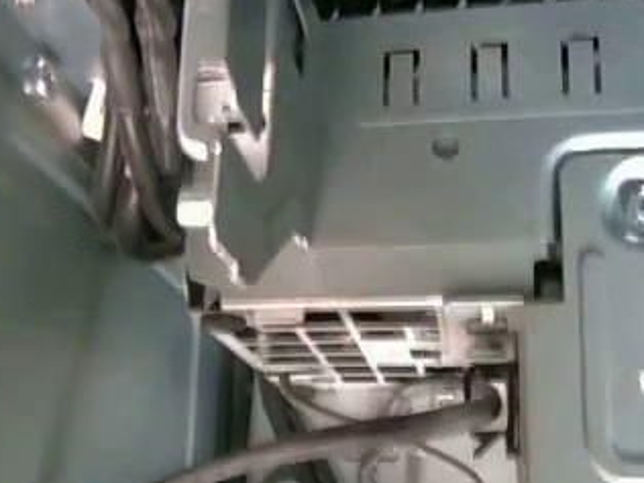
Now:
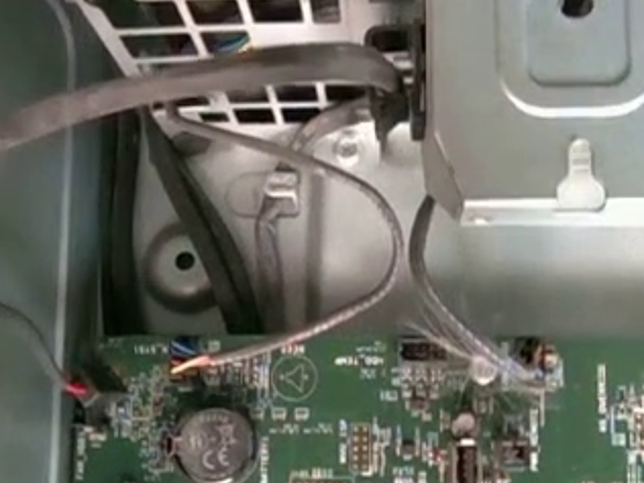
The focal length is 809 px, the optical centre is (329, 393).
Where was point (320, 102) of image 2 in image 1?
[419, 374]
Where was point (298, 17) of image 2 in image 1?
[402, 337]
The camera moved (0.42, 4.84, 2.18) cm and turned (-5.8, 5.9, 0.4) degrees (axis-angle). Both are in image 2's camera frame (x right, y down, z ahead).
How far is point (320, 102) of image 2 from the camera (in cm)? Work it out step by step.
In image 1: (419, 374)
Lens distortion: small
Without the rotation = (419, 374) rotated by (5.8, -5.9, -0.4) degrees = (335, 292)
Parallax in y = 292 − 102 = 190 px
Pixels from centre = 292 − 393 = -101 px
Depth = (focal length × move down − pixels from centre × move ahead) / parallax = (809 × 4.84 − (-101) × 2.18) / 190 = (3915.56 − (-220.18)) / 190 = 4135.74 / 190 = 21.8 cm
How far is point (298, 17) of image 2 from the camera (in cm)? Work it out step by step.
In image 1: (402, 337)
Lens distortion: small
Without the rotation = (402, 337) rotated by (5.8, -5.9, -0.4) degrees = (318, 254)
Parallax in y = 254 − 17 = 237 px
Pixels from centre = 254 − 393 = -139 px
Depth = (focal length × move down − pixels from centre × move ahead) / parallax = (809 × 4.84 − (-139) × 2.18) / 237 = (3915.56 − (-303.02)) / 237 = 4218.58 / 237 = 17.8 cm
